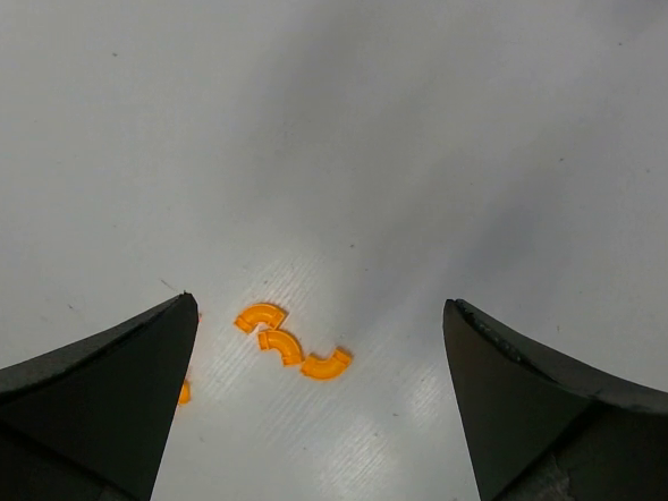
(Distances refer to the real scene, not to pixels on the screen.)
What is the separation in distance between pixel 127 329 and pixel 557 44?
0.393m

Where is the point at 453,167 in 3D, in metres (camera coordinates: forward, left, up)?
(0.364, -0.098, 0.068)

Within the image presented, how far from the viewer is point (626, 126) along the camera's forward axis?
0.355 m

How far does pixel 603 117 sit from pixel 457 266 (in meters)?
0.170

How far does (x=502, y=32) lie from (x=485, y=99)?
5.8cm

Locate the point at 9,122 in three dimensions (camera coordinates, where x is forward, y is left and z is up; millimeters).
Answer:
(395, 291, 114)

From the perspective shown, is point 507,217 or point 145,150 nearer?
point 507,217

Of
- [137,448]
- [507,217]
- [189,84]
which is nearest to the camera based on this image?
[137,448]

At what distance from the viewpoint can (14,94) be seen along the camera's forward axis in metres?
0.396

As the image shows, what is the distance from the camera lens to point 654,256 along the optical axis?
0.349 m

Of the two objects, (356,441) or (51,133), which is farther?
(51,133)

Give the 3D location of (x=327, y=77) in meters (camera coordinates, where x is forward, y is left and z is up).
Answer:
(0.375, 0.006, 0.146)

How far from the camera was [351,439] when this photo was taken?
36.2 centimetres

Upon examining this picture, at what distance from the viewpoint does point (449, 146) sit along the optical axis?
0.365 m

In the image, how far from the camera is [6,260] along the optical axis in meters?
0.391

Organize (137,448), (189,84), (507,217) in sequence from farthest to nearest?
1. (189,84)
2. (507,217)
3. (137,448)

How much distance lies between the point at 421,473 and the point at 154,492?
225 millimetres

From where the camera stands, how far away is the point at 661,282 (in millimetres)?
348

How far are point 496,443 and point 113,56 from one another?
0.429 meters

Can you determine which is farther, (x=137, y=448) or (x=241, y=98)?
(x=241, y=98)

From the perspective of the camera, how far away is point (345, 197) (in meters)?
0.370

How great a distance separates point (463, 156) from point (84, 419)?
338 millimetres

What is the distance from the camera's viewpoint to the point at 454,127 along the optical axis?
0.365 meters
